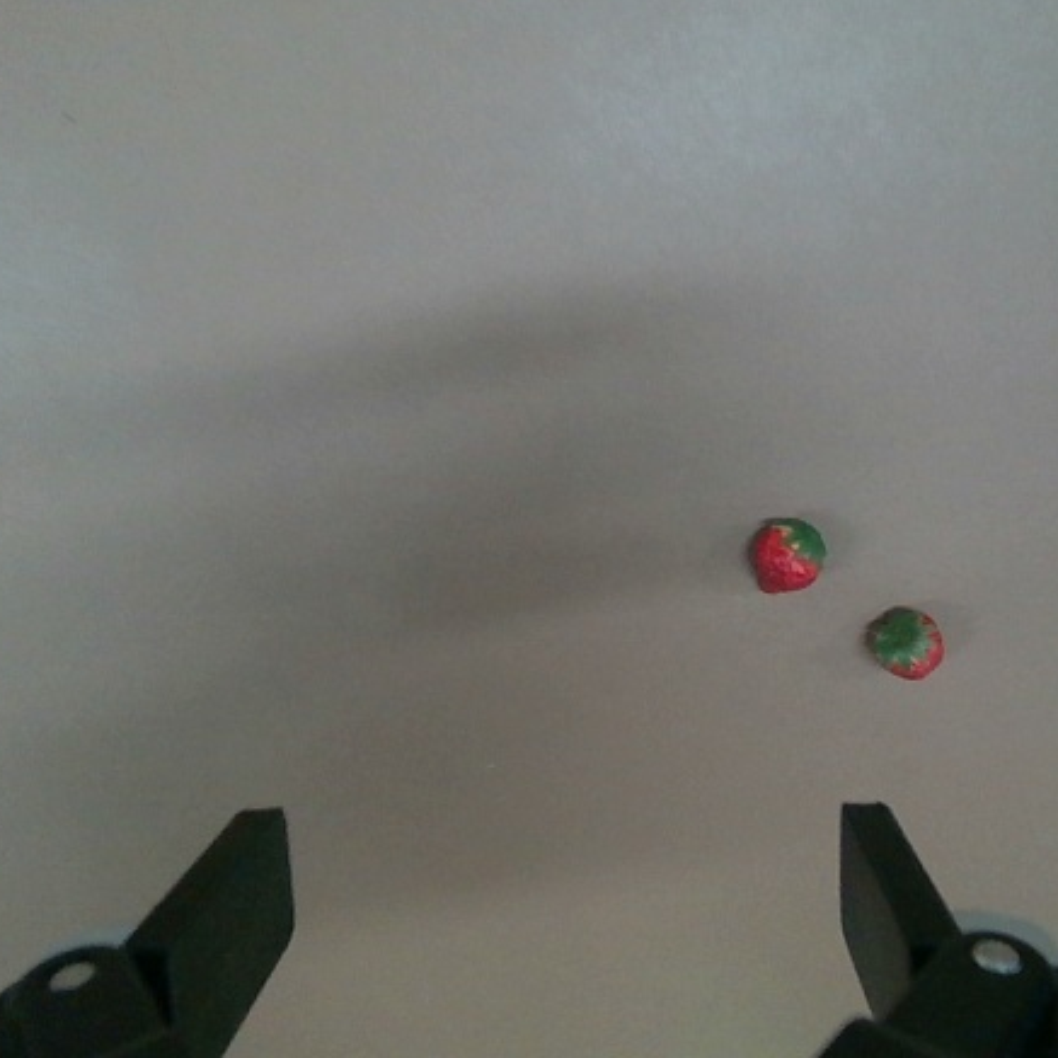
1. What gripper opening do I need for the small red strawberry at pixel [785, 548]? No need to be exact. Reply in plain English.
A grasp on the small red strawberry at pixel [785, 548] requires a jaw opening of about 3 centimeters.
2. Guess how far the small red strawberry at pixel [785, 548] is from the lens. No need to be exact. Reply in plain English.
The small red strawberry at pixel [785, 548] appears at a camera distance of 43 centimeters.
